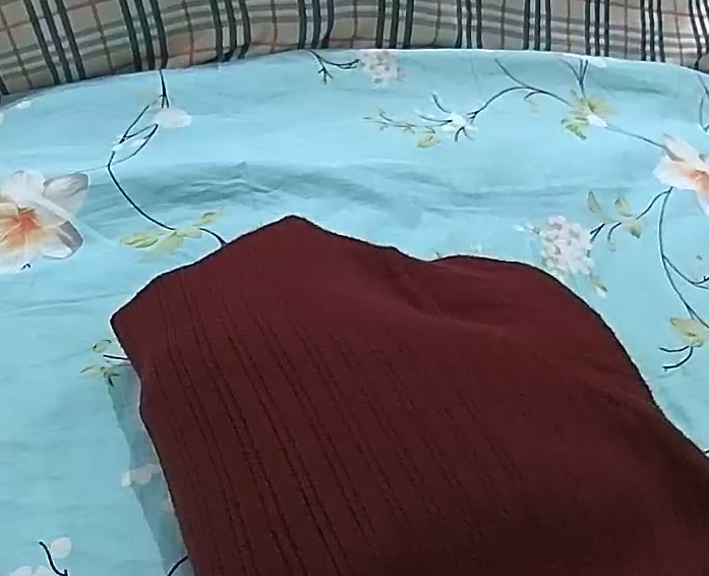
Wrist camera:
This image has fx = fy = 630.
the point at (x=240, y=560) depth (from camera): 7 in
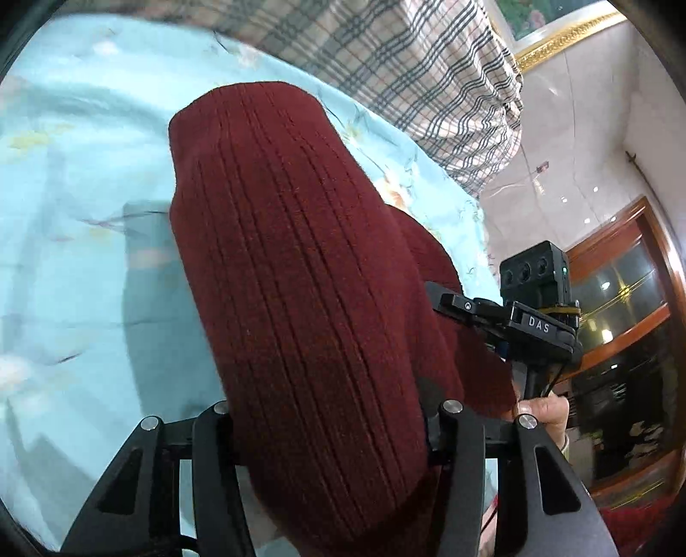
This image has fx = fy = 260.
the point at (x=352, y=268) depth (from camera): 3 in
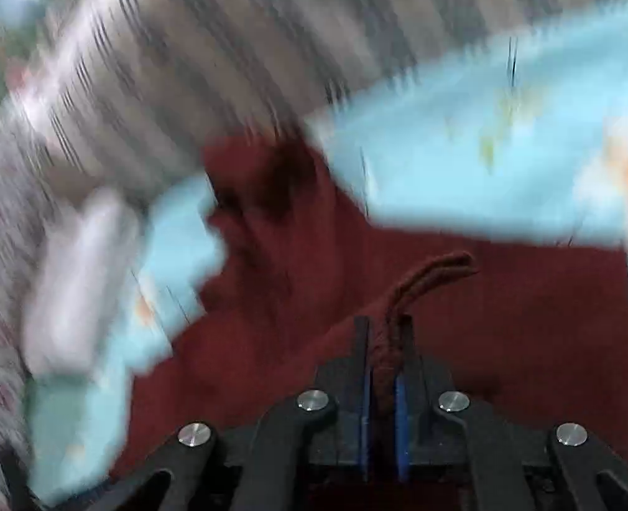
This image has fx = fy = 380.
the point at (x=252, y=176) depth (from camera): 15 in
